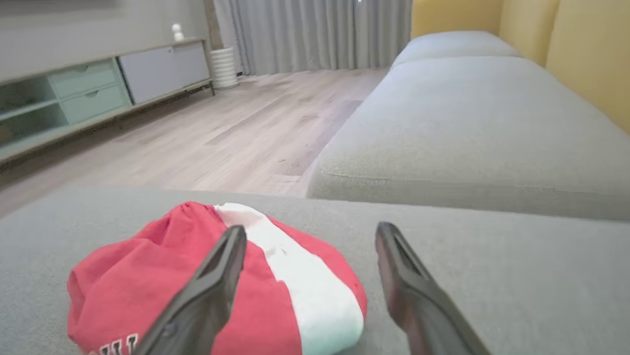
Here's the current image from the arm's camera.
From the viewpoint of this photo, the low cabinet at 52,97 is 1.761 m away.
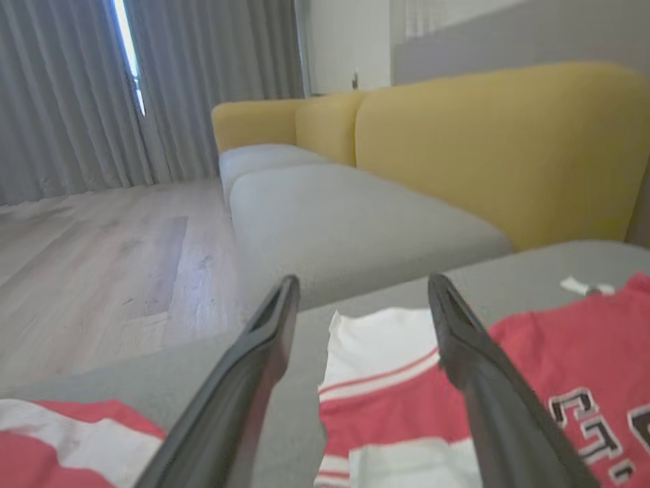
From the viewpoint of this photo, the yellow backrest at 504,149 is 0.734 m away.
